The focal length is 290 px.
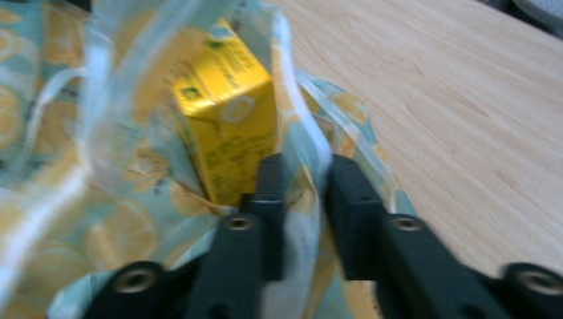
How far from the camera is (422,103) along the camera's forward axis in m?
0.269

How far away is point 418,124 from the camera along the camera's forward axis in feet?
0.833

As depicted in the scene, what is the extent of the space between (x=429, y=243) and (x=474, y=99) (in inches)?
10.83

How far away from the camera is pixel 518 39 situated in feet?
1.099

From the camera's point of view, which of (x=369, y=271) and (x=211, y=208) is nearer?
(x=369, y=271)

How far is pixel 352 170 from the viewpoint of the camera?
0.089m

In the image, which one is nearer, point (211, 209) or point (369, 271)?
point (369, 271)

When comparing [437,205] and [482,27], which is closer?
[437,205]

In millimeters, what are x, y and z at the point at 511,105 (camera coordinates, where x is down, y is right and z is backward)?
(-51, 220, -272)

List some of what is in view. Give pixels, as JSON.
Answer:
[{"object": "yellow carton", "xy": [226, 125]}]

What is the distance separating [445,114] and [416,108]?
26 mm

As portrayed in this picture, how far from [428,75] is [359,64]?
2.77 inches

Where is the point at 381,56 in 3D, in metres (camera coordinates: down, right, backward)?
(-0.108, 0.106, -0.304)

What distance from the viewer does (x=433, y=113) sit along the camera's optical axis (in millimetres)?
262

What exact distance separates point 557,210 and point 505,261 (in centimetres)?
6.6

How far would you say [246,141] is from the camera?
5.56 inches

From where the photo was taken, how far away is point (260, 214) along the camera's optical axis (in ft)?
0.243

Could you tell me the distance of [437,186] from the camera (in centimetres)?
22.0
